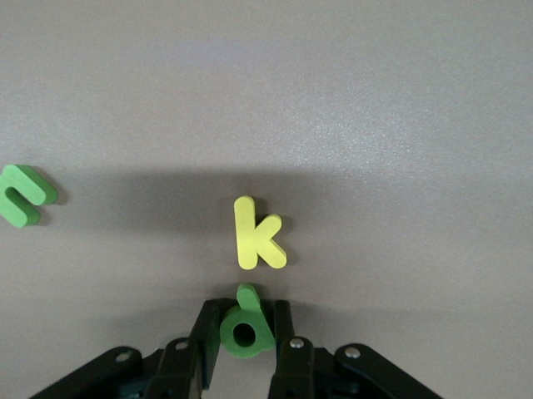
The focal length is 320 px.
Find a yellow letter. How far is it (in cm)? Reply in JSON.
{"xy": [254, 238], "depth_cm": 14.4}
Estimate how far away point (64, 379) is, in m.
0.098
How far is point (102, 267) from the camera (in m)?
0.156
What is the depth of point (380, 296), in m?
0.151
